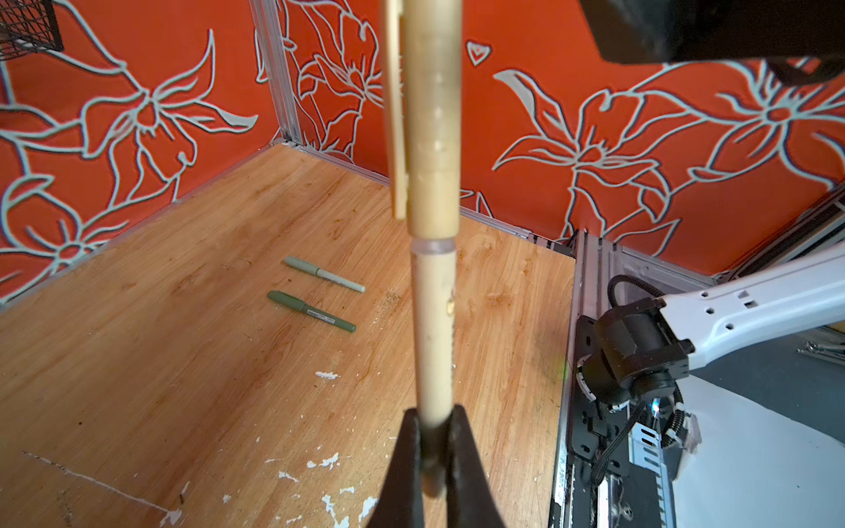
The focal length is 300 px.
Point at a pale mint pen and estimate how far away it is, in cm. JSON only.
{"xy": [292, 261], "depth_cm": 48.5}
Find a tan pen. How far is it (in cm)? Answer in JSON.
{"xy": [424, 24], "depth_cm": 5.6}
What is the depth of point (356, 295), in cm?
46.5
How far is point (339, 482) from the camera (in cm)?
31.5
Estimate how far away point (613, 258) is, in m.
0.59
